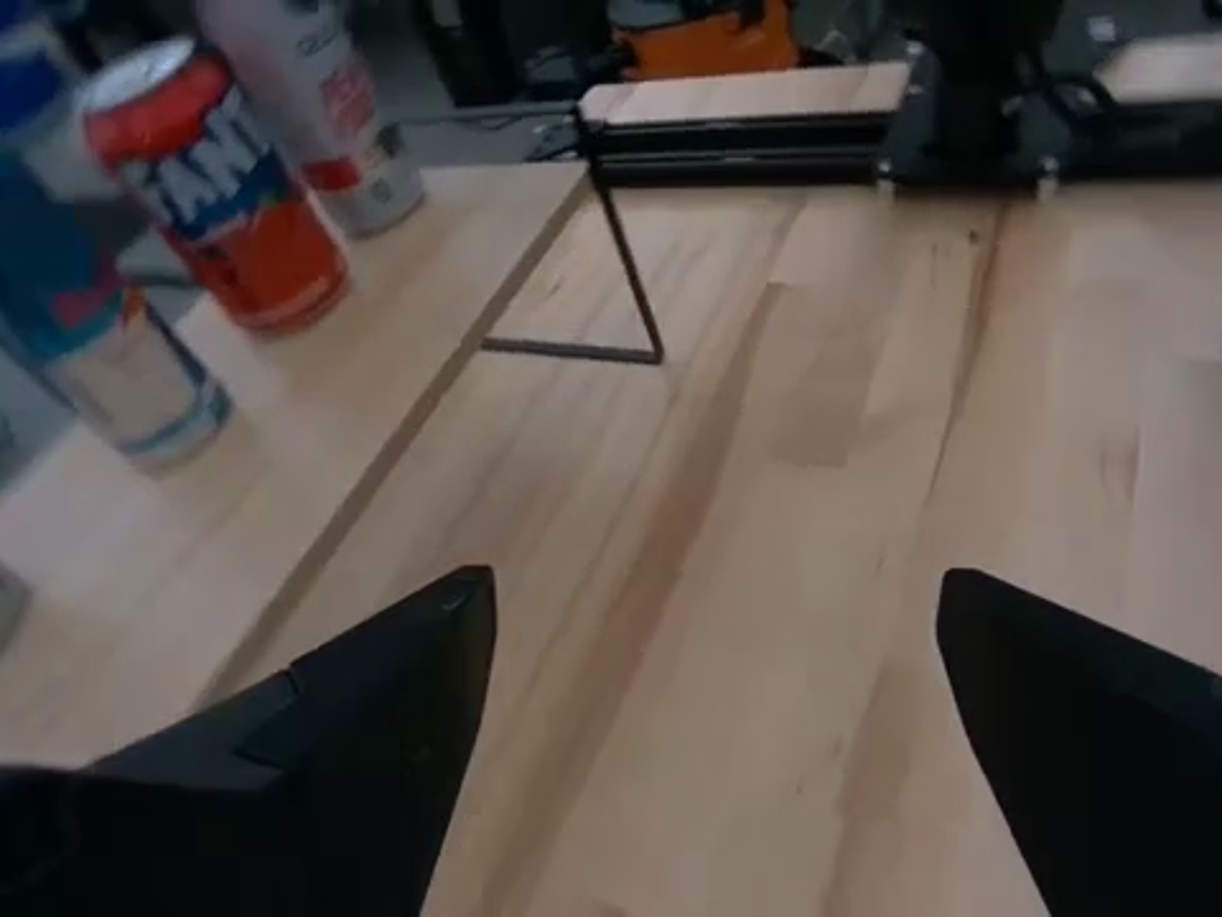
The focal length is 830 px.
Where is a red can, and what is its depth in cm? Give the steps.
Position in the image: (176, 138)
Edge pixels: (159, 226), (276, 153)
Size in pixels = √((276 − 159)² + (226 − 153)²) = 138 px
Actual size ≈ 5.9 cm
Depth = focal length × actual size ÷ size in pixels = 830 × 5.9 ÷ 138 = 35.5 cm
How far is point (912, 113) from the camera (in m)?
0.610
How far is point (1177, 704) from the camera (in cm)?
6.8
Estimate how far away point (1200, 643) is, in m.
0.341
